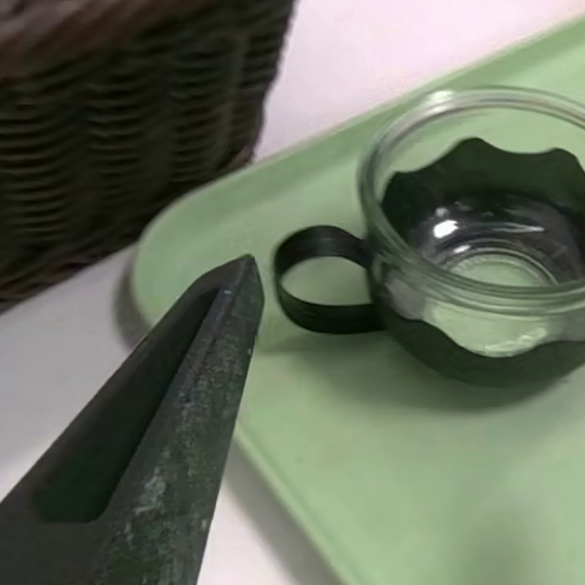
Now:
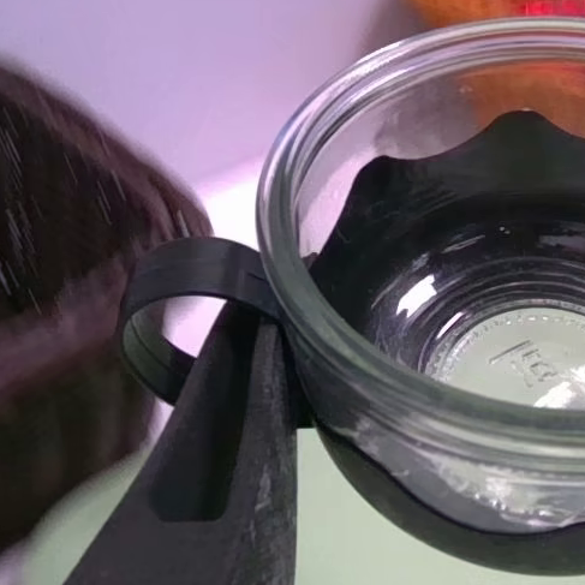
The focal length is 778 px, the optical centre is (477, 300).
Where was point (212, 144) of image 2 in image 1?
out of view
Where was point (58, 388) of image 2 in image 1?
[177, 39]
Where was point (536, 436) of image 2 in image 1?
moved
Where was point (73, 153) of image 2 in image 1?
out of view
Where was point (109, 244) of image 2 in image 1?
out of view
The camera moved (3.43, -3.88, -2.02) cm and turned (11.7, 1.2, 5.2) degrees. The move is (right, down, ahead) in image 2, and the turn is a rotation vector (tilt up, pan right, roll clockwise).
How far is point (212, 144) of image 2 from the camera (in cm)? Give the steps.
Same point in image 1: out of view, so can't triangulate
Estimated depth ~ 41.7 cm
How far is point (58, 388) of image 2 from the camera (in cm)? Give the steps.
Same point in image 1: (177, 39)
Lens distortion: small
Without the rotation = (177, 39) rotated by (-11.7, -1.2, -5.2) degrees = (157, 232)
Shift in y = 232 - 388 = -156 px
Pixels from centre = 232 - 300 = -68 px
Depth = (focal length * move down - pixels from centre * move ahead) / shift = (778 * (-3.88) - (-68) * (-2.02)) / (-156) = (-3018.64 - 137.36) / (-156) = -3156 / (-156) = 20.2 cm
